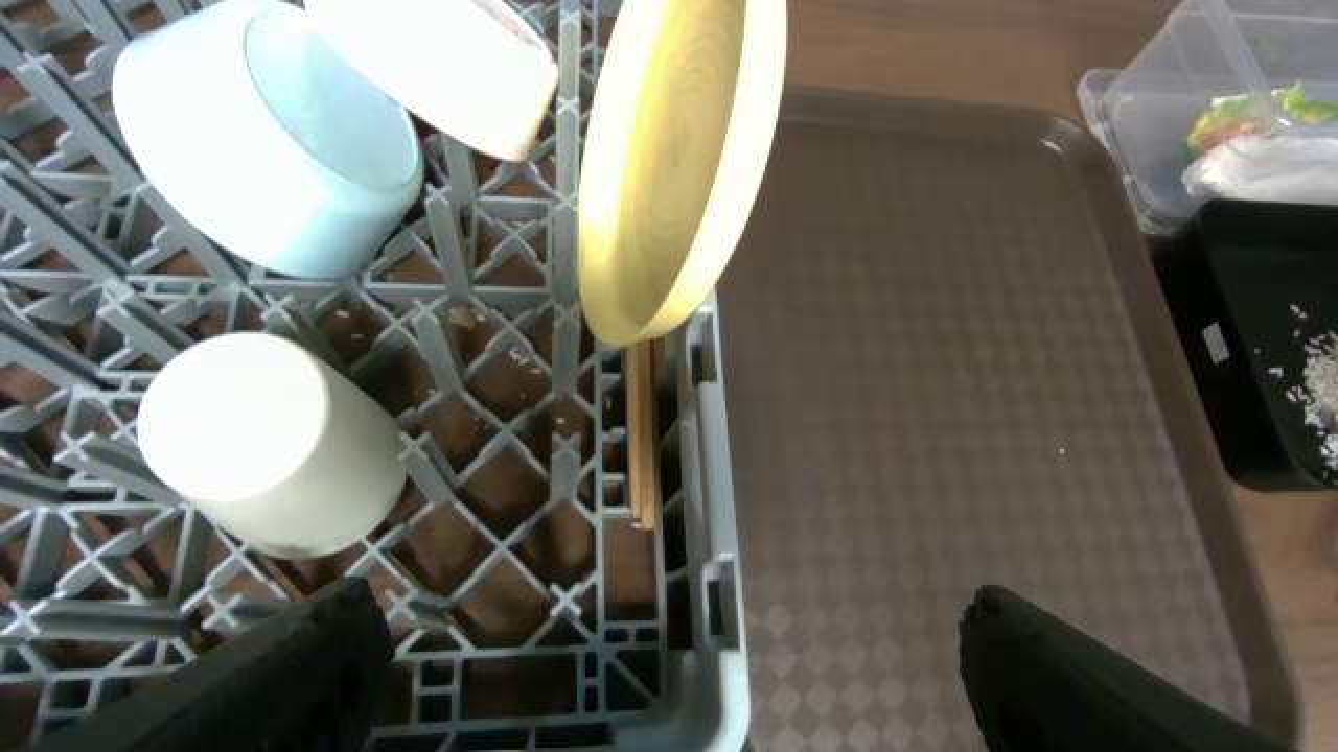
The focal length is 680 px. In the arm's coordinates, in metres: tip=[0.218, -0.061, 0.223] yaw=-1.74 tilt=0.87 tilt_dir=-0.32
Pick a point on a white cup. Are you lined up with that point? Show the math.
White cup: pixel (266, 437)
Spot straight below the gripper: (582, 648)
Gap right in the image ≈ -0.110 m
Gap up in the image ≈ 0.060 m
Image right, in the arm's axes = (cos(yaw), sin(yaw)) = (cos(-1.74), sin(-1.74)) = (-0.168, -0.986)
Image up, in the arm's axes = (-sin(yaw), cos(yaw)) = (0.986, -0.168)
Move = gap right · image right + gap up · image up = -0.110 · (-0.168, -0.986) + 0.060 · (0.986, -0.168) = (0.078, 0.098) m
Target = tip + move = (0.218, -0.061) + (0.078, 0.098) = (0.296, 0.037) m
Distance to move = √(0.078² + 0.098²) = 0.125 m
Lined up (within 0.02 m)? 0.125 ≥ 0.02, so no
